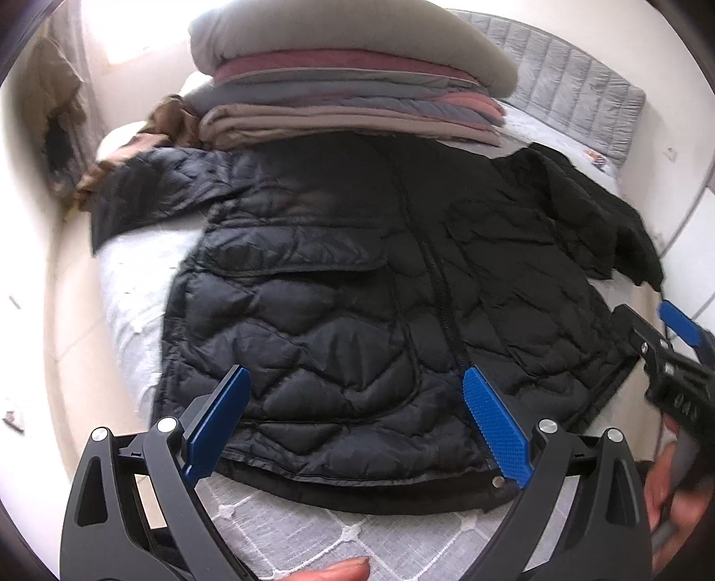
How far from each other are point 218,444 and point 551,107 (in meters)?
2.075

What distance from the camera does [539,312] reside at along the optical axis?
11.10 inches

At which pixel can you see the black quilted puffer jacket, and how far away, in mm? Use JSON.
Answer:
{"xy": [358, 277], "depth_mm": 293}

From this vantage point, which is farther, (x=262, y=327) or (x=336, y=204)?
(x=336, y=204)

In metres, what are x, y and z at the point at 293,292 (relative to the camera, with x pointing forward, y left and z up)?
(0.269, 0.062, 0.000)

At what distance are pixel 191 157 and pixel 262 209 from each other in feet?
0.814

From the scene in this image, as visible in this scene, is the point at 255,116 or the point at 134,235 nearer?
the point at 134,235

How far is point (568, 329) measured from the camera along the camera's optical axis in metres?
0.268

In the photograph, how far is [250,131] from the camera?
544mm

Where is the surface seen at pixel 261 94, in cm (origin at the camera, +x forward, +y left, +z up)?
(51.0, 23.0, 47.8)

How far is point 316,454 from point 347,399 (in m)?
0.053

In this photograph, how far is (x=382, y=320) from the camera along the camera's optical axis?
266mm

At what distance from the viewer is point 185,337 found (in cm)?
23.0

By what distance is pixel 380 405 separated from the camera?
0.213 meters

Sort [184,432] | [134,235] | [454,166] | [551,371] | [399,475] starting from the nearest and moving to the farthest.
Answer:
[184,432] < [399,475] < [551,371] < [134,235] < [454,166]

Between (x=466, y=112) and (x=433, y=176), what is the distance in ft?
1.266

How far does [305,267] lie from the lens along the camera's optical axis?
0.280m

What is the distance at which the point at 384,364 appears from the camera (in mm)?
236
